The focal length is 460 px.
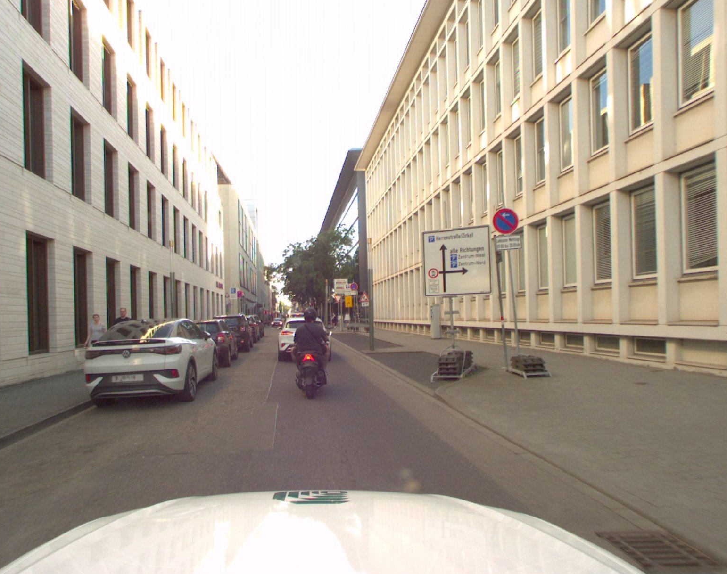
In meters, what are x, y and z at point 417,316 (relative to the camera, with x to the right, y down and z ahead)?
(2.97, 1.80, 27.87)

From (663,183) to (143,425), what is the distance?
420 inches

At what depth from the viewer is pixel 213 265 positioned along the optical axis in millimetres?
37499

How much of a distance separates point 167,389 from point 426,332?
65.1 ft

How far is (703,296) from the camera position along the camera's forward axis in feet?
31.0

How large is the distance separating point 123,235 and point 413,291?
17641 mm

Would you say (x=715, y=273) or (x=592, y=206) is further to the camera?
(x=592, y=206)

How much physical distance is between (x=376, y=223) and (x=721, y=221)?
3172cm

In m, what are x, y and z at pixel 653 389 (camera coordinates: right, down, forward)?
(4.66, 1.69, 8.14)

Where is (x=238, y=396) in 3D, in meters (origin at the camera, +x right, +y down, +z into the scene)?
(-2.44, 2.09, 8.45)

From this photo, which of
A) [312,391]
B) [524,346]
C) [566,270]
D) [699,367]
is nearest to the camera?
[312,391]

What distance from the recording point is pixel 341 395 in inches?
344

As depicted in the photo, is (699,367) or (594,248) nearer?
(699,367)

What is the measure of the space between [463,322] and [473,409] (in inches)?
519

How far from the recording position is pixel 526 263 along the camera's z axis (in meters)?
15.2

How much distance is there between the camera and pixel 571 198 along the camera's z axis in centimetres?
1301

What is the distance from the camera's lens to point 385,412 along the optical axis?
7.25m

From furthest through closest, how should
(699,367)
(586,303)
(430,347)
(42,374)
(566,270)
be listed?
1. (430,347)
2. (566,270)
3. (586,303)
4. (42,374)
5. (699,367)

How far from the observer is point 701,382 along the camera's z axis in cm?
849

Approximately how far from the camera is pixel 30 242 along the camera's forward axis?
10.7 meters

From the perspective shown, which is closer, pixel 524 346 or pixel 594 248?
pixel 594 248

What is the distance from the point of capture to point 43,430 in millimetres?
6057

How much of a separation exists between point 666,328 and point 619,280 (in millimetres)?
1686
